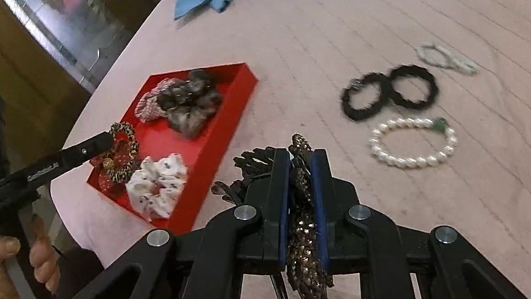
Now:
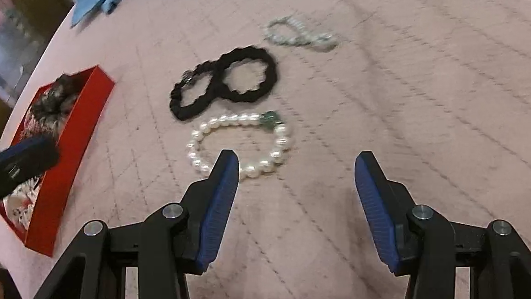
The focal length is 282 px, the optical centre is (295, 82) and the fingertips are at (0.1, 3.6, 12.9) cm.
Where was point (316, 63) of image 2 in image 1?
[464, 84]
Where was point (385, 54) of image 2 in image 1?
[513, 83]
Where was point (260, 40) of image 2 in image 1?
[416, 60]
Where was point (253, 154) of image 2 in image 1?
[429, 148]
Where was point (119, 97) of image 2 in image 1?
[267, 95]
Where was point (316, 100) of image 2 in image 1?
[469, 112]
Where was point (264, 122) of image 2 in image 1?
[435, 126]
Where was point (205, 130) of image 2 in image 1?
[384, 129]
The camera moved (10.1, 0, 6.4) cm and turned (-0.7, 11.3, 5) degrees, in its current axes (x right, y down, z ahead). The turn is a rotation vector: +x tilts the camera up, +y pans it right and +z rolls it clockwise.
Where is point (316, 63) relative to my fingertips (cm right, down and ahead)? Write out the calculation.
Same point in image 1: (464, 84)
Lens distortion: too large to triangulate
Estimated depth ~ 20.6 cm
Right of the camera = (x - centre x) * depth / focal length = (316 - 295) * 20.6 / 282 = 1.5 cm
Down from the camera = (y - centre y) * depth / focal length = (63 - 82) * 20.6 / 282 = -1.4 cm
From the fingertips = (right, down, depth) - fingertips = (1.5, -1.4, 20.6) - (0.1, 3.6, 12.9) = (1.4, -5.0, 7.7) cm
Between the fingers? no
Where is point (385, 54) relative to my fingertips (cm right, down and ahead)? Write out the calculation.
Same point in image 1: (513, 83)
Lens distortion: too large to triangulate
Estimated depth ~ 18.7 cm
Right of the camera ~ 6.2 cm
Down from the camera ~ -2.0 cm
From the fingertips = (right, down, depth) - fingertips = (6.2, -2.0, 18.7) - (0.1, 3.6, 12.9) = (6.1, -5.6, 5.8) cm
Between the fingers? no
